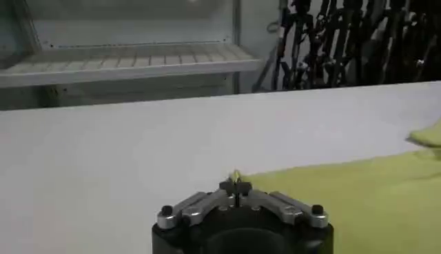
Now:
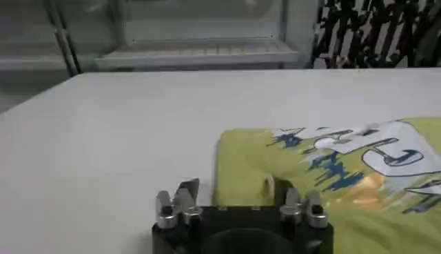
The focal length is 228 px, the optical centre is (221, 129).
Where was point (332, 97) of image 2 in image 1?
[346, 143]
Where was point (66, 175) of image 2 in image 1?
out of view
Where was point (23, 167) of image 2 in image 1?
out of view
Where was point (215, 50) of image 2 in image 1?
[162, 59]
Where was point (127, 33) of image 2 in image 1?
[40, 37]
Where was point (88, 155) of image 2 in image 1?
out of view
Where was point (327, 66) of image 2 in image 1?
[286, 73]
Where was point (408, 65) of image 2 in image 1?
[357, 68]
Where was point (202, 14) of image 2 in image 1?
[141, 14]
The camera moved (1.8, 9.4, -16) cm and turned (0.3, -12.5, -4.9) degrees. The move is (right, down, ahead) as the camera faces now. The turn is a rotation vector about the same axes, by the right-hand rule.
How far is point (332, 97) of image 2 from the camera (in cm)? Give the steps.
In image 1: (346, 143)
Lens distortion: small
Without the rotation = (346, 143) rotated by (-0.3, 12.5, 4.9) degrees = (419, 161)
Shift in x = 419 - 332 = 87 px
Pixels from centre = 419 - 221 = 198 px
Depth = (focal length * move right - pixels from centre * move ahead) / shift = (228 * 1.8 - 198 * (-16)) / 87 = (410.4 - (-3168)) / 87 = 3578.4 / 87 = 41.1 cm
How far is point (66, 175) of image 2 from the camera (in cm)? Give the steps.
In image 1: out of view, so can't triangulate
Depth by eye: about 24.7 cm
